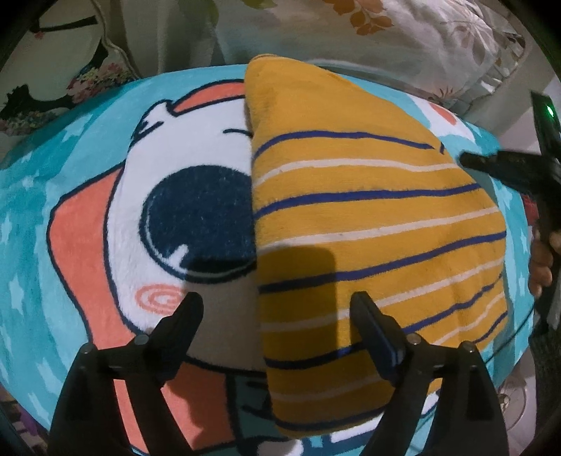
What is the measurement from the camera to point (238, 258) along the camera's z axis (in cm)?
14.3

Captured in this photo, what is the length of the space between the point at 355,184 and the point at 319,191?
0.90 inches

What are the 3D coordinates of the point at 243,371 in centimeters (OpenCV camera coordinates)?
(-2.3, 9.2, 12.4)

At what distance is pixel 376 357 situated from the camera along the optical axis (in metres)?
0.071

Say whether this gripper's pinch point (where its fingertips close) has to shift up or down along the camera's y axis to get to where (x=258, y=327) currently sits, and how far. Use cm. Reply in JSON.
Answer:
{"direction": "down", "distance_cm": 2.6}

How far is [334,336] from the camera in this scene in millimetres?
95

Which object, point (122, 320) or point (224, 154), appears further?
point (224, 154)

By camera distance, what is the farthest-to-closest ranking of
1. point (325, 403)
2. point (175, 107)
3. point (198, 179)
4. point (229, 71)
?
point (229, 71) → point (175, 107) → point (198, 179) → point (325, 403)

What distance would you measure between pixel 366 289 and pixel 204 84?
25.2cm

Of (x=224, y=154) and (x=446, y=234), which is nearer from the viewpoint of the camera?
(x=446, y=234)

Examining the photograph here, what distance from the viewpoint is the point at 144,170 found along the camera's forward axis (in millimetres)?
150

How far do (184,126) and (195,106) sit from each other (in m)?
0.029

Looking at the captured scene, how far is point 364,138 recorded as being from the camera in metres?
0.128

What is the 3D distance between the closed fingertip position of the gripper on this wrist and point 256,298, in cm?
1.7

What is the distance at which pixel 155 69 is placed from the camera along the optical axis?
0.719 ft

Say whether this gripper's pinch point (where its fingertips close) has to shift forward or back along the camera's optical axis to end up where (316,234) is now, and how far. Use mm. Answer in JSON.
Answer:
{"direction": "back", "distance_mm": 25}

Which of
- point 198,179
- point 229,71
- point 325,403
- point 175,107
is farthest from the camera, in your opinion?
point 229,71

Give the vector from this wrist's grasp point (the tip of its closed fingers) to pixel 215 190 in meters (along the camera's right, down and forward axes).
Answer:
(-0.046, -0.068, 0.023)

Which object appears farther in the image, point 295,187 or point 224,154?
point 224,154

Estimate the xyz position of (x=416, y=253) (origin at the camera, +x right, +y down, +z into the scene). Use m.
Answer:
(0.083, 0.011, 0.110)

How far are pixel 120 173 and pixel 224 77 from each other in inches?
6.13

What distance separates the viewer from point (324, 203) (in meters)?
0.110

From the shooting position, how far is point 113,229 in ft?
0.449

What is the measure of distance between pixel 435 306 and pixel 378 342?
6.6cm

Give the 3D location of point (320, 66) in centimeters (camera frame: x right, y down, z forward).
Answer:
(5.6, -21.7, 21.1)

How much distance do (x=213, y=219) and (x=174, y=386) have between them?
0.418 feet

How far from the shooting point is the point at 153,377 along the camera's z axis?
5.2 cm
